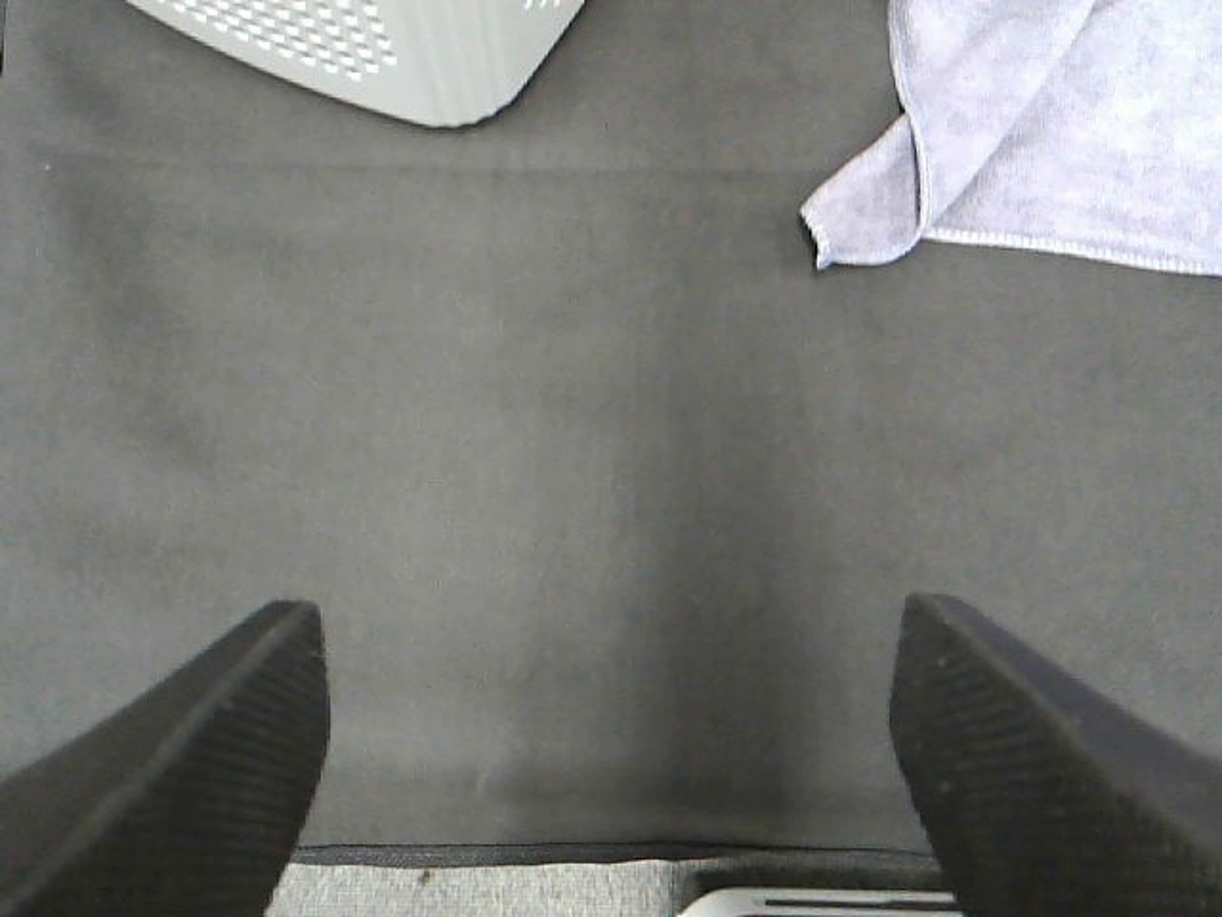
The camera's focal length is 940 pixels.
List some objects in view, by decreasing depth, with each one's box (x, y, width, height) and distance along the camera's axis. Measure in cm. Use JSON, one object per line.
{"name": "gray cloth", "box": [802, 0, 420, 275], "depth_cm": 42.4}
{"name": "gray cloth", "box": [0, 0, 1222, 848], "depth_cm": 38.1}
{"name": "white plastic basket", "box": [128, 0, 456, 126], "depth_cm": 36.7}

